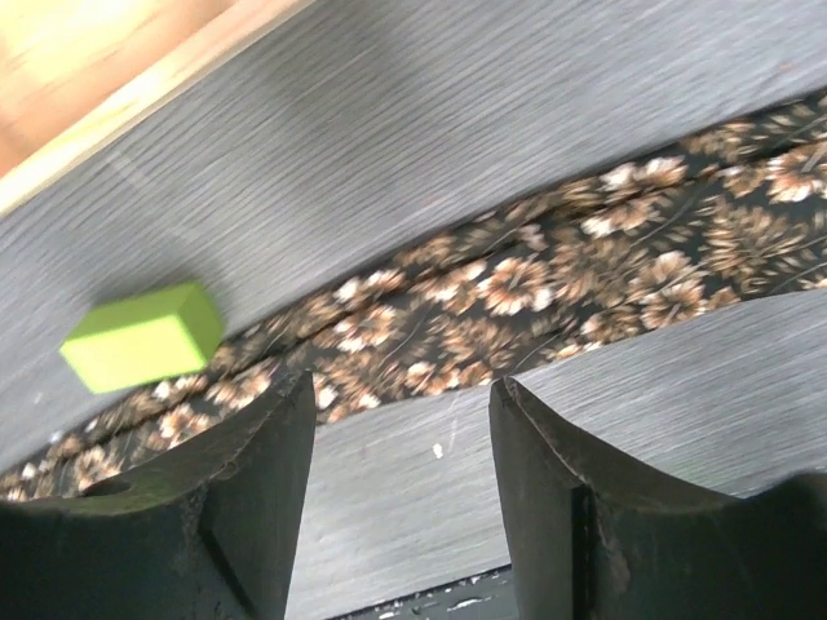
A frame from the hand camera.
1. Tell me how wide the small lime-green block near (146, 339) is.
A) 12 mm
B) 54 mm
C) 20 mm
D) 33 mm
D)
